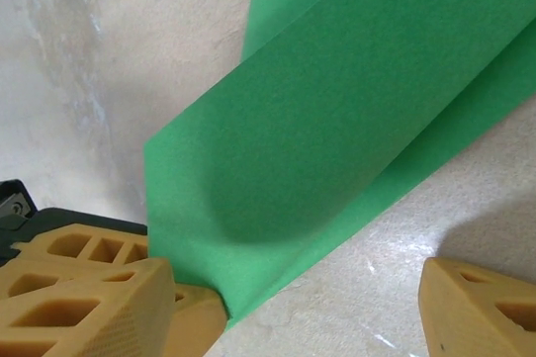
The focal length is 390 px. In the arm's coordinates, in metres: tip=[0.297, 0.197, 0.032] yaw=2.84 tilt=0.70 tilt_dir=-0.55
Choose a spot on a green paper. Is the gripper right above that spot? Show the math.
Green paper: pixel (260, 174)
Going straight down, the gripper lands at: (333, 247)
Offset right in the image ≈ -0.009 m
Offset up in the image ≈ 0.025 m
Image right, in the arm's axes = (cos(yaw), sin(yaw)) = (cos(2.84), sin(2.84)) = (-0.955, 0.297)
Image up, in the arm's axes = (-sin(yaw), cos(yaw)) = (-0.297, -0.955)
Move = offset right × image right + offset up × image up = -0.009 × (-0.955, 0.297) + 0.025 × (-0.297, -0.955) = (0.001, -0.027) m
Target = tip + move = (0.297, 0.197) + (0.001, -0.027) = (0.298, 0.170) m
Length of the move = √(0.001² + (-0.027)²) = 0.027 m
Lined up (within 0.02 m)? 0.027 ≥ 0.02, so no
